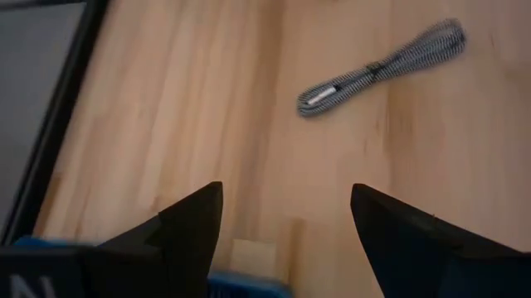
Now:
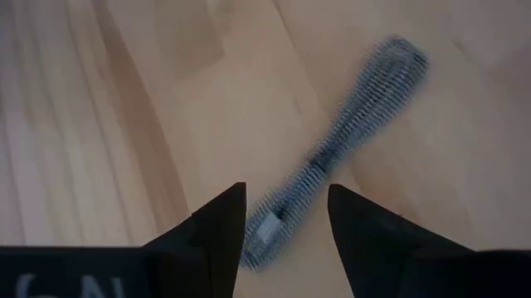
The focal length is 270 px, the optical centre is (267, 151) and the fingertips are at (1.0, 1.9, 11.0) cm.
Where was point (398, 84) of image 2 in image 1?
[443, 46]
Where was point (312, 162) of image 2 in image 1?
[369, 69]
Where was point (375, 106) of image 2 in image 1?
[425, 52]
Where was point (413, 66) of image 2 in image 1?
[457, 41]
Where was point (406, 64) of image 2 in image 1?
[453, 38]
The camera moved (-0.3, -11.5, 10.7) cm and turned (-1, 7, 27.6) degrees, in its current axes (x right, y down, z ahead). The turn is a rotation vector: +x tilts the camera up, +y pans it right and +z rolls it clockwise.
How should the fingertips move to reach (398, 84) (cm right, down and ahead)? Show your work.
Match in image 1: (443, 46)
Lens distortion: small
With the camera's turn undone = (443, 46) rotated by (1, -7, -27.6) degrees = (337, -12)
Disparity in y = -12 − 84 = -96 px
Pixels from centre = -12 − 151 = -163 px
Depth = (focal length × move down − pixels from centre × move ahead) ÷ disparity = (270 × (-11.5) − (-163) × 10.7) ÷ (-96) = (-3105 − (-1744.1)) ÷ (-96) = -1360.9 ÷ (-96) = 14.2 cm
Right of the camera = (x − centre x) × depth ÷ focal length = (398 − 267) × 14.2 ÷ 270 = 6.9 cm
Down from the camera = (y − centre y) × depth ÷ focal length = (84 − 151) × 14.2 ÷ 270 = -3.5 cm
From the fingertips = (right, down, depth) − fingertips = (6.9, -3.5, 14.2) − (1.0, 1.9, 11.0) = (5.9, -5.4, 3.2) cm
Would the fingertips close on that exact spot? no
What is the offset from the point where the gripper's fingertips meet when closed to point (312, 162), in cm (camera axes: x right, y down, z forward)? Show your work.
Match in image 1: (369, 69)
Lens distortion: small
With the camera's turn undone = (369, 69) rotated by (1, -7, -27.6) degrees = (286, 37)
Disparity in y = 37 − 162 = -125 px
Pixels from centre = 37 − 151 = -114 px
Depth = (focal length × move down − pixels from centre × move ahead) ÷ disparity = (270 × (-11.5) − (-114) × 10.7) ÷ (-125) = (-3105 − (-1219.8)) ÷ (-125) = -1885.2 ÷ (-125) = 15.1 cm
Right of the camera = (x − centre x) × depth ÷ focal length = (312 − 267) × 15.1 ÷ 270 = 2.5 cm
Down from the camera = (y − centre y) × depth ÷ focal length = (162 − 151) × 15.1 ÷ 270 = 0.6 cm
From the fingertips = (right, down, depth) − fingertips = (2.5, 0.6, 15.1) − (1.0, 1.9, 11.0) = (1.5, -1.3, 4.1) cm
Would the fingertips close on that exact spot? no
